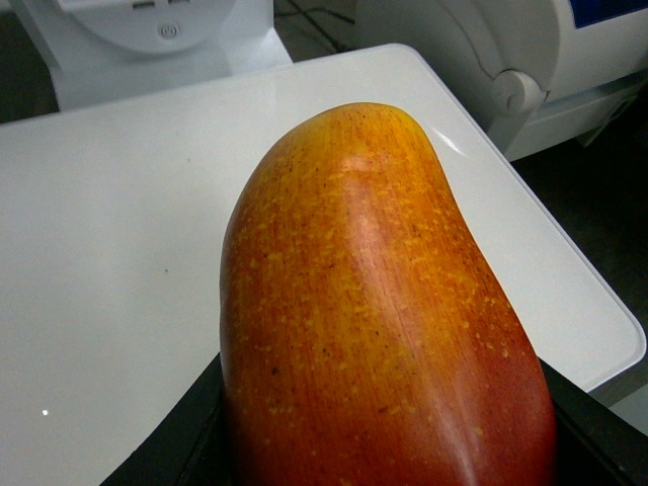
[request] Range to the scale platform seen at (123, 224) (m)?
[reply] approximately 0.217 m
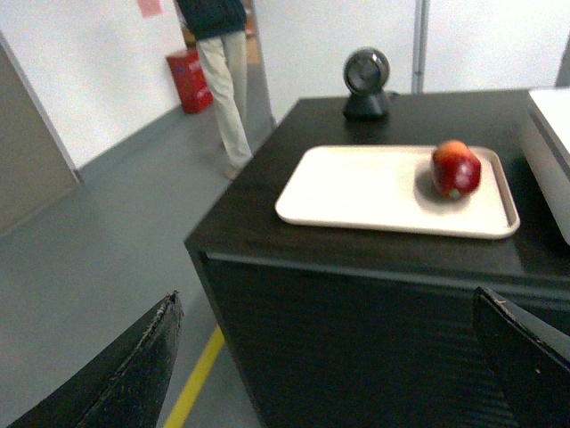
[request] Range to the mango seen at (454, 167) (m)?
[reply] approximately 0.448 m
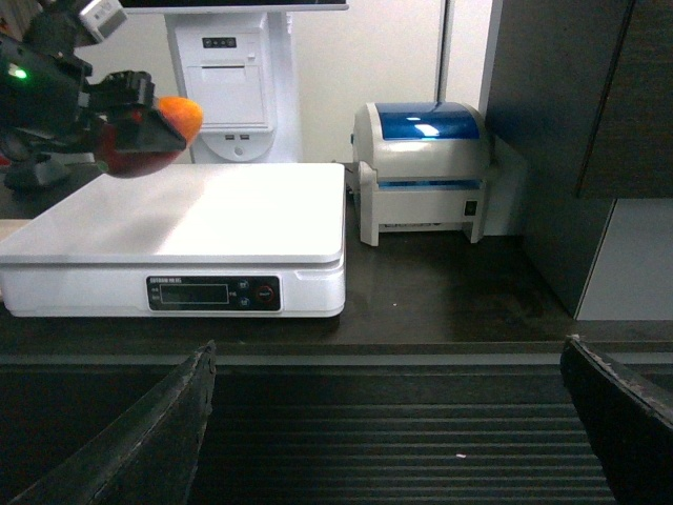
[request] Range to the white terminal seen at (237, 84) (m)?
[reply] approximately 0.618 m
